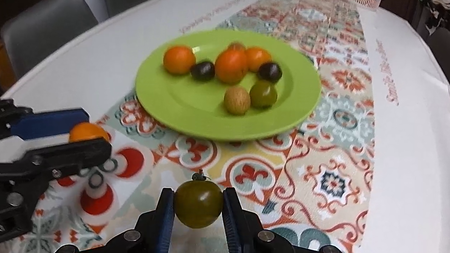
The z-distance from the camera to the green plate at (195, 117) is 20.4 cm.
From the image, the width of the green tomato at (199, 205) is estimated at 2.6 cm.
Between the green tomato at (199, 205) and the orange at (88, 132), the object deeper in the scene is the orange.
